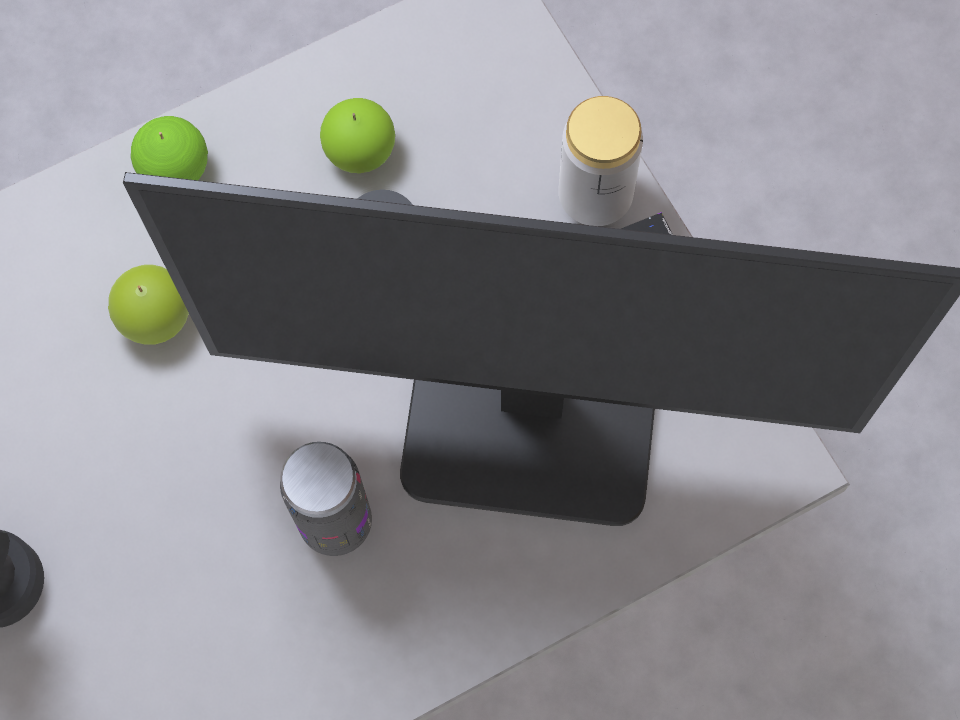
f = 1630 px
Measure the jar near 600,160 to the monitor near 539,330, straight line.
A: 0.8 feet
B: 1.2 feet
A
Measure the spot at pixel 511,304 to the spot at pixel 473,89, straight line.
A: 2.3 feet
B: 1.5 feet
B
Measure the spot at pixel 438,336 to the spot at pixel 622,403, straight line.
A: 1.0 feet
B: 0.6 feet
B
